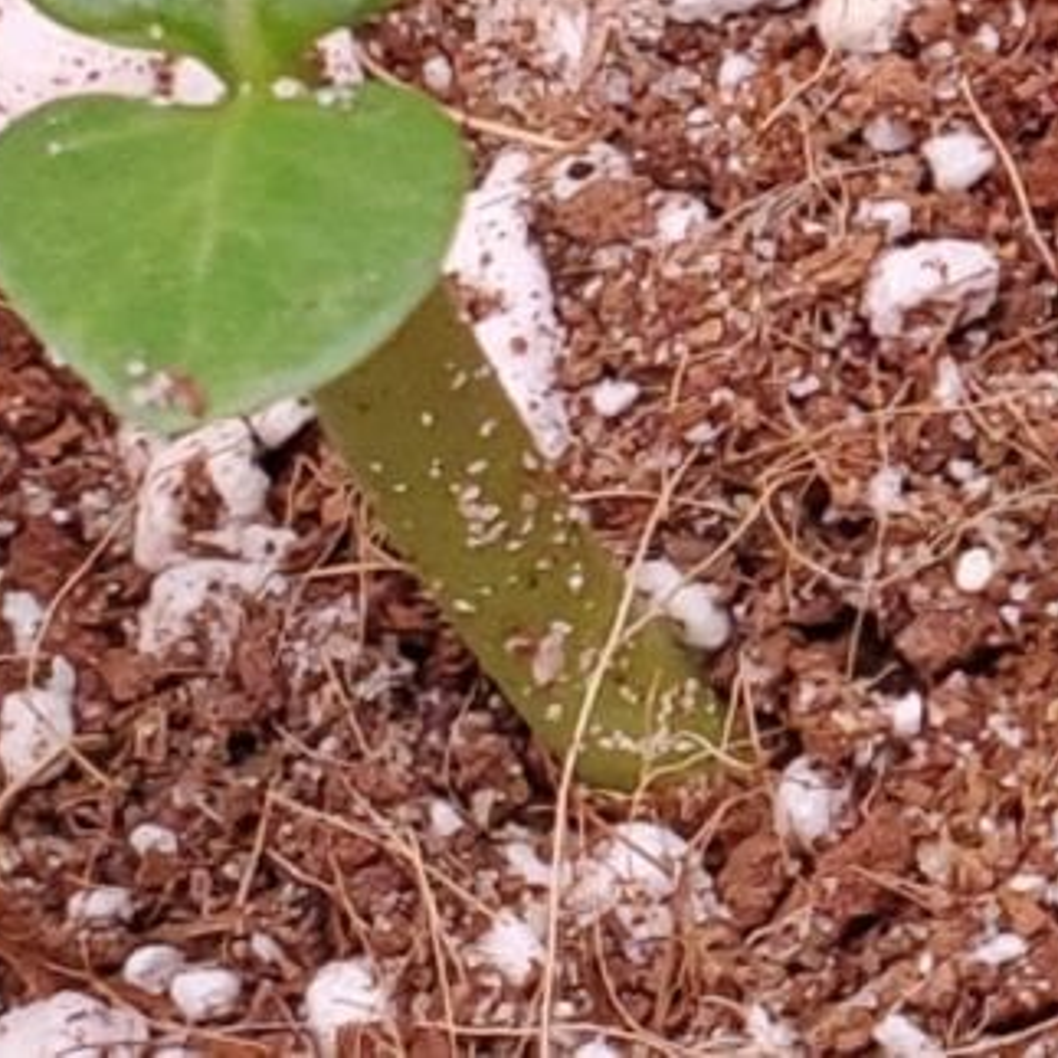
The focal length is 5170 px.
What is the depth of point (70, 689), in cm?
18.3
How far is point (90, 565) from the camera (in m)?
0.184
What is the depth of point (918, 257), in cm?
18.0
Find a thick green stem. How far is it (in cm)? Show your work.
Position in the image: (519, 558)
Edges: (375, 355), (669, 768)
Size in the image = sqrt((669 - 375)**2 + (768 - 355)**2) = 507 px
Real size ~ 1.7 cm
Depth = focal length * real size / size in the image = 5170 * 1.7 / 507 = 17.3 cm
